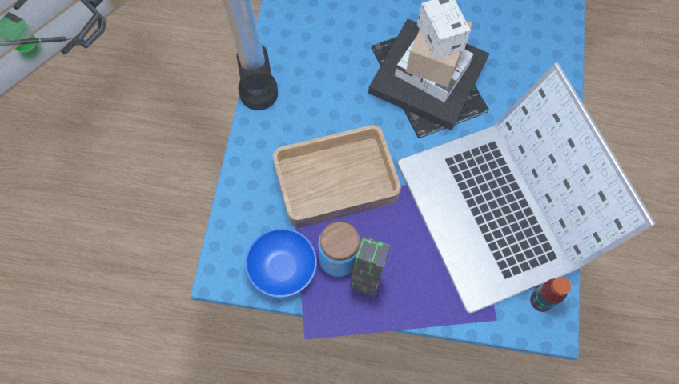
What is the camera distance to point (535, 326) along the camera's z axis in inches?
47.98

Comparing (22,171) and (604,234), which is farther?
(22,171)

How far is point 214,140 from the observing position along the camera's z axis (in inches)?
92.32

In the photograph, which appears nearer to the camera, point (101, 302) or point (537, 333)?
point (537, 333)

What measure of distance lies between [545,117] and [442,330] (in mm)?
436

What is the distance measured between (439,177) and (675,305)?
1294 millimetres

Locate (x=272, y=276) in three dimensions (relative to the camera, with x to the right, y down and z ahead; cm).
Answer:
(-12.4, 15.7, 123.6)

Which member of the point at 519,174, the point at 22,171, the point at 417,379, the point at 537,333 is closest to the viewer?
the point at 537,333

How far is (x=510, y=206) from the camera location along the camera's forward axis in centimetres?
129.0

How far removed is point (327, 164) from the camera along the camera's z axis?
132.5cm

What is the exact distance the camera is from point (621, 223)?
1133 millimetres

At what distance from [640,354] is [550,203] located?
1.11m

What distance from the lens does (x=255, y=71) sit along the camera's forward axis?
125.2 cm

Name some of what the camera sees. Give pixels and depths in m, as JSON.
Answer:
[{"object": "box", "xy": [368, 265], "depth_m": 1.062}, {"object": "bowl", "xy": [281, 262], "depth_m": 1.247}]

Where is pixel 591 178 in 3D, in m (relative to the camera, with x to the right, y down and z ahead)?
(0.442, -0.025, 1.171)

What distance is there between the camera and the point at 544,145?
124.9cm

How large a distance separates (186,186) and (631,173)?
5.063ft

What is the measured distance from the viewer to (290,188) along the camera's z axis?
1.30 meters
